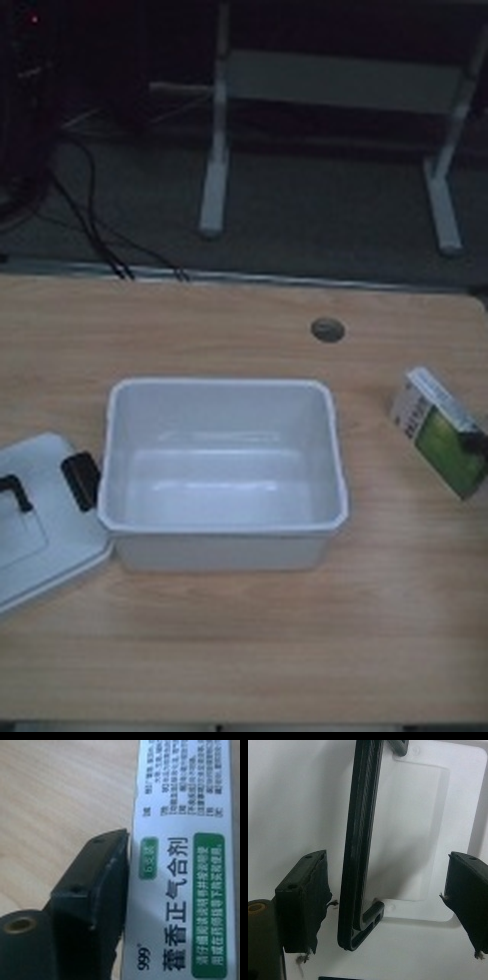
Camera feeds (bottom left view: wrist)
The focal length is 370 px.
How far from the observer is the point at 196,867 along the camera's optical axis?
0.301ft

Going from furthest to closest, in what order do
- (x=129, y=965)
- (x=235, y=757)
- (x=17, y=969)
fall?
(x=235, y=757) → (x=129, y=965) → (x=17, y=969)

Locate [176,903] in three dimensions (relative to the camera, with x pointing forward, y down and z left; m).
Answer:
(0.090, 0.011, -0.014)

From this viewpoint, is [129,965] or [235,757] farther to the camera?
[235,757]

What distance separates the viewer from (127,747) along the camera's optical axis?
0.221m

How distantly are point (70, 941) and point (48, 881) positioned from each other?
133 millimetres

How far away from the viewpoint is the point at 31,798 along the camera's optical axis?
0.730 feet

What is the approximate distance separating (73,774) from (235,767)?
0.312ft

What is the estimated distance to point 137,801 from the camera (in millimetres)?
93

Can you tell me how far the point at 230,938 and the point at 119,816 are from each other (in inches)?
5.16

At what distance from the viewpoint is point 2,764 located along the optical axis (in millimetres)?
235

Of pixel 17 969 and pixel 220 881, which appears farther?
pixel 220 881

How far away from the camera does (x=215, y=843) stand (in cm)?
9.3

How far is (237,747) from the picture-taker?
0.673 feet

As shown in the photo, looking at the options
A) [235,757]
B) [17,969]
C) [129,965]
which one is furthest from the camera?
[235,757]

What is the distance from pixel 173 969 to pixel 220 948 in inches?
0.47

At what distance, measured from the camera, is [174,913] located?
89 mm

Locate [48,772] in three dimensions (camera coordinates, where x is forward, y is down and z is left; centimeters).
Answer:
(22.6, -5.2, 4.2)

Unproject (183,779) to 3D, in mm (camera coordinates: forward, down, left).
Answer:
(101, -22, -18)

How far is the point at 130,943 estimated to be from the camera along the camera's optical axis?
0.279 feet

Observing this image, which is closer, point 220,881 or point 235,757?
point 220,881

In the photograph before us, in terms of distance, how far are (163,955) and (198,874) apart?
0.021m
